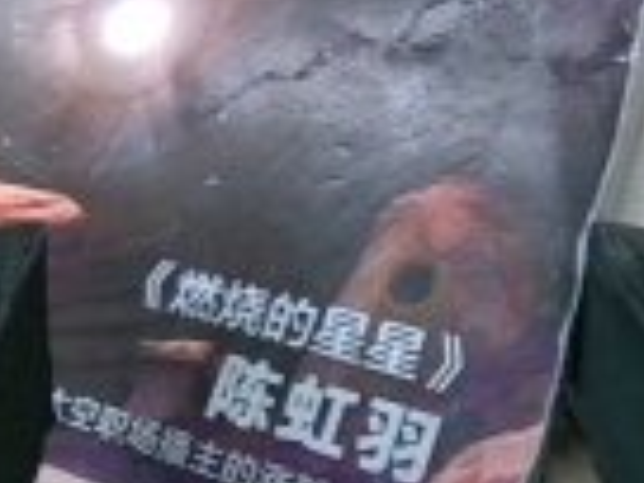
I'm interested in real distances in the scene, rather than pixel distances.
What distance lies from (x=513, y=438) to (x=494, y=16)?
0.163ft

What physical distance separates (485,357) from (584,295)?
0.54 inches

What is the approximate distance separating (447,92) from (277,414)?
0.04 meters

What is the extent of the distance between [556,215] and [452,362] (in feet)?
0.06

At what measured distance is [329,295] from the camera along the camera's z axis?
118mm

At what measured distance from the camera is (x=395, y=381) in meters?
0.11

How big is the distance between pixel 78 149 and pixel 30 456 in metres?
0.06

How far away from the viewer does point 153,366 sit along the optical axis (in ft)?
0.40

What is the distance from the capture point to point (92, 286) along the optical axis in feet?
0.42

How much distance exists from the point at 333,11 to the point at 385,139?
0.02 metres

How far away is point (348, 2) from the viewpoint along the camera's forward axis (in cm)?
13.1

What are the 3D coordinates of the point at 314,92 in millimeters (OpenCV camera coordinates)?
(-1, -19, 128)

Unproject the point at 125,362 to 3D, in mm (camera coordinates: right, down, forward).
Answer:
(-24, 15, 122)

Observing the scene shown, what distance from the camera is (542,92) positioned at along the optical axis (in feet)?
0.39

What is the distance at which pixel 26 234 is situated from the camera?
3.72 inches

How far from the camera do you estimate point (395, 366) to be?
4.44 inches

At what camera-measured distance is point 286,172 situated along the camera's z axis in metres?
0.12

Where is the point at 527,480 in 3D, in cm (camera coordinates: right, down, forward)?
(2.0, 2.4, 10.5)
